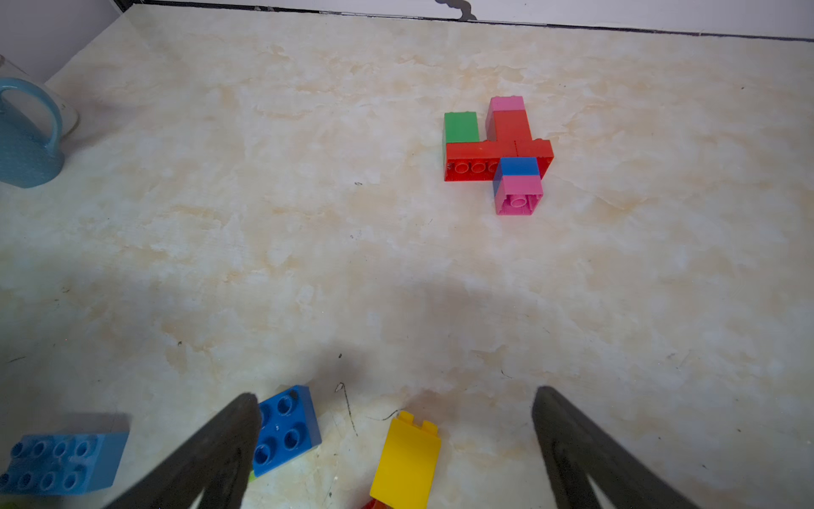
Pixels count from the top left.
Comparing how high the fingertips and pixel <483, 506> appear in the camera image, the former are higher.
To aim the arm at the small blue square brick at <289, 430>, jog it 6 centimetres left and 6 centimetres down.
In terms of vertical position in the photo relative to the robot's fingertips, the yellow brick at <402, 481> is further down.
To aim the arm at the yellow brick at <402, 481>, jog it 0 centimetres right and 10 centimetres down.
